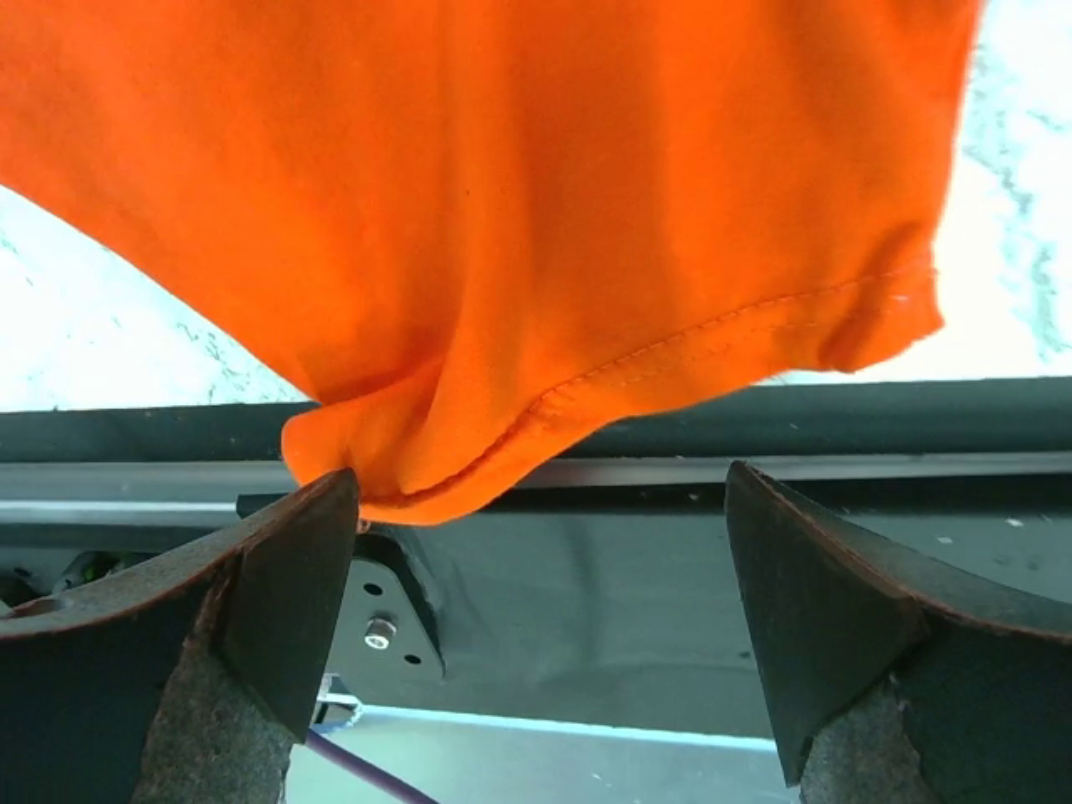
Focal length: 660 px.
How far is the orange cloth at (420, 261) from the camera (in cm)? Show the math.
True span: about 16.0 cm
Endpoints: (133, 261), (930, 261)
Span in the image = 930 - 133 = 797 px
Distance from the camera = focal length * true span / span in the image = 660 * 16.0 / 797 = 13.2 cm
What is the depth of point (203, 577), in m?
0.087
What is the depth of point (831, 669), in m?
0.096
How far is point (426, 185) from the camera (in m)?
0.121
